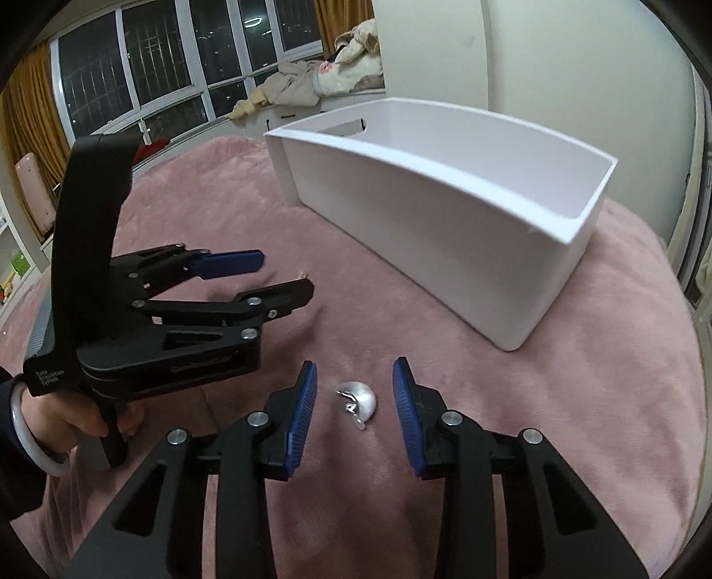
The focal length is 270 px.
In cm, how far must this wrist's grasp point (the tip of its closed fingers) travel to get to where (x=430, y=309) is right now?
7.5

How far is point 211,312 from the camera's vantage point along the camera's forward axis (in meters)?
0.117

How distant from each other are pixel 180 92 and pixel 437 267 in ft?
9.146

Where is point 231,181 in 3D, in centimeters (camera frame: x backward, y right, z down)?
(-42.9, -22.4, -20.7)

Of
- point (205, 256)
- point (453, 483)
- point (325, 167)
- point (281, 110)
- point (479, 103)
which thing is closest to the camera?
point (453, 483)

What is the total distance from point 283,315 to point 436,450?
0.366 feet

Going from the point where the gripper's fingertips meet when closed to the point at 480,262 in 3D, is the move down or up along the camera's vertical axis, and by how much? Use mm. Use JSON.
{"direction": "up", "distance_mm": 53}

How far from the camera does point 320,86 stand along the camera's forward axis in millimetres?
1172

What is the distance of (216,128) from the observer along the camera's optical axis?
5.102 feet

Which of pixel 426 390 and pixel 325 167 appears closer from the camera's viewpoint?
pixel 426 390

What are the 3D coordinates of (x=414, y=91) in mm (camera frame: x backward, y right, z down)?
(-750, 206, -717)

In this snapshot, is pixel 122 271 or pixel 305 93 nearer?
pixel 122 271

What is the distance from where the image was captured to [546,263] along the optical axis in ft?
0.292

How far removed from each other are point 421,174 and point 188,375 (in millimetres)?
131

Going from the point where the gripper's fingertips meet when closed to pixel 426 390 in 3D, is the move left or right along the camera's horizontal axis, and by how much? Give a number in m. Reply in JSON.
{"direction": "right", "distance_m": 0.025}

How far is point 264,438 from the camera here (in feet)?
0.225

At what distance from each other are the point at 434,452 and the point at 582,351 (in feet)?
0.442

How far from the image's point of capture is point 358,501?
4.17 inches

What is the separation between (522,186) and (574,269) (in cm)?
9.8

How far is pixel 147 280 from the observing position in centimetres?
13.3

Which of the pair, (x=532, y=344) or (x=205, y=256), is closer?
(x=532, y=344)

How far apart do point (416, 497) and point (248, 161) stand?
1.976 ft

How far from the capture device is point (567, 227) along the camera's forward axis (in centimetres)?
7.3

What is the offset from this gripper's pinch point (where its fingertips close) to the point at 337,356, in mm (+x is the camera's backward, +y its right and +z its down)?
(-37, -12, 1)

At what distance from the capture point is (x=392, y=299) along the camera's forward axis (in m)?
0.188

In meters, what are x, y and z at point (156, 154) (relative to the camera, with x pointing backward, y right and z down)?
(-1.321, -1.369, -0.973)

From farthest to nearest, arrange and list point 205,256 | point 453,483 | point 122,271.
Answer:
point 205,256
point 122,271
point 453,483
